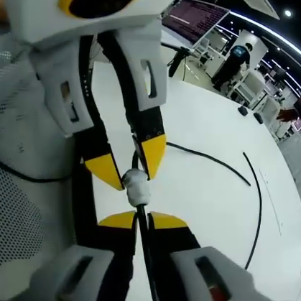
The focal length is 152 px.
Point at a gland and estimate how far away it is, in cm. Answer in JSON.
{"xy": [136, 182], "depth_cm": 11.9}
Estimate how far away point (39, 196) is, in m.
0.17
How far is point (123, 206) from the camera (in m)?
0.22
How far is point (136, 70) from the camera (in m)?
0.08
